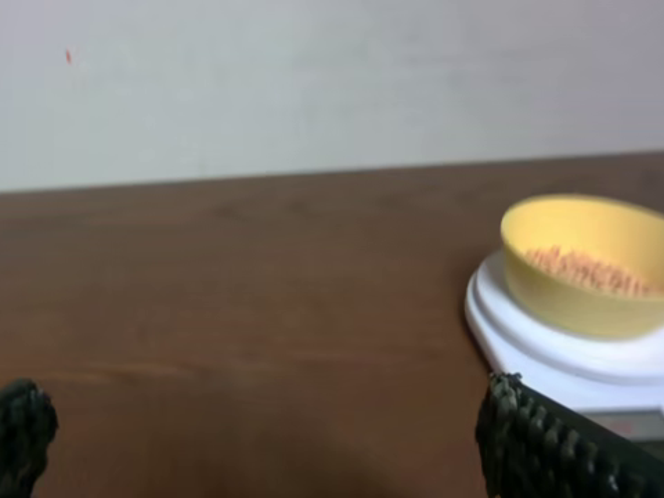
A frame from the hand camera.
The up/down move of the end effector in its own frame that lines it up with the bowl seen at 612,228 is 5.8 cm down.
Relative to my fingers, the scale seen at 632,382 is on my right.
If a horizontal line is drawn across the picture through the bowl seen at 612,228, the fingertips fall below it.
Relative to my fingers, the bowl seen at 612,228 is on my right.
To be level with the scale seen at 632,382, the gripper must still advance 13.4 cm.
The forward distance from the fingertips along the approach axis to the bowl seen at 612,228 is 23.1 cm.
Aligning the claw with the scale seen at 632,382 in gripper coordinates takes 21.8 cm to the right and 11.6 cm down.
